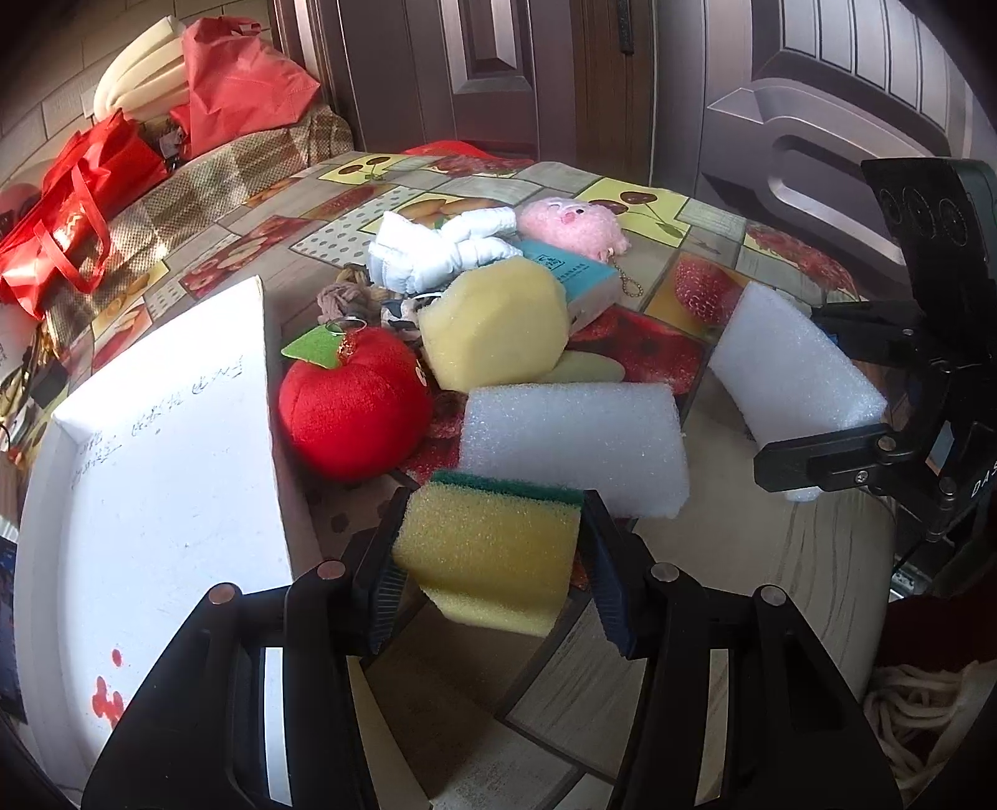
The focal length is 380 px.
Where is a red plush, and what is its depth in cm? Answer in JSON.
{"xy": [354, 420], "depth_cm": 13.6}
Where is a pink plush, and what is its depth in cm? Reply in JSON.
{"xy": [576, 226], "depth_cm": 22.4}
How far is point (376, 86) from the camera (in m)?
0.60
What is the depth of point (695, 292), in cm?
23.1
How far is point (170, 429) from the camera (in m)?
0.19
